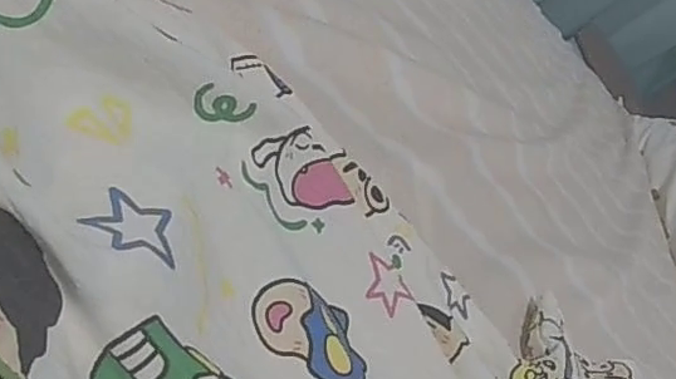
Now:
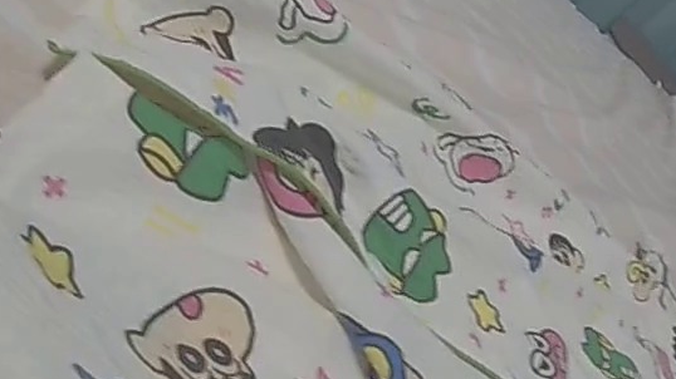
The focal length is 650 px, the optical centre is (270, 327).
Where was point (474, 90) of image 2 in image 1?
[376, 114]
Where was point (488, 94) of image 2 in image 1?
[395, 119]
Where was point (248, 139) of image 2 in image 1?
out of view
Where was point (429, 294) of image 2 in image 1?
out of view
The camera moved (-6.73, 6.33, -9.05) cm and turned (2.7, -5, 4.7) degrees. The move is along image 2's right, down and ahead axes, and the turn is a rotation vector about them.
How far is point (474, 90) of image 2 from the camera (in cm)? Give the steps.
Same point in image 1: (376, 114)
Lens distortion: too large to triangulate
Estimated depth: about 45.5 cm
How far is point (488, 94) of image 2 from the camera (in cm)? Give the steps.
Same point in image 1: (395, 119)
Lens distortion: too large to triangulate
Estimated depth: about 46.9 cm
